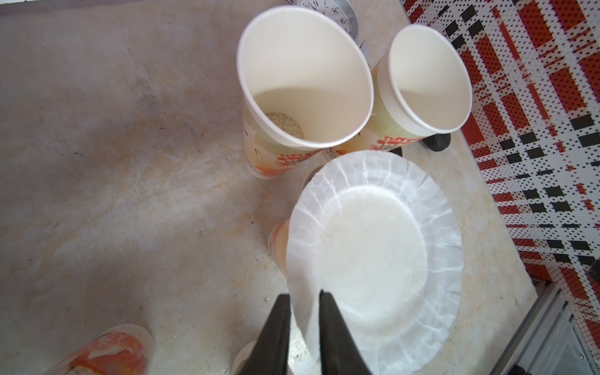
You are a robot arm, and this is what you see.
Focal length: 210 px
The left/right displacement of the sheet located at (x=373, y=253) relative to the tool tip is 4.2 cm to the right.
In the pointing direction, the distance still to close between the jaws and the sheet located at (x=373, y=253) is 3.3 cm.
